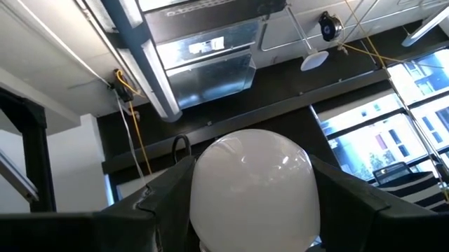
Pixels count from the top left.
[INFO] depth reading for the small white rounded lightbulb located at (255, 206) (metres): 0.084
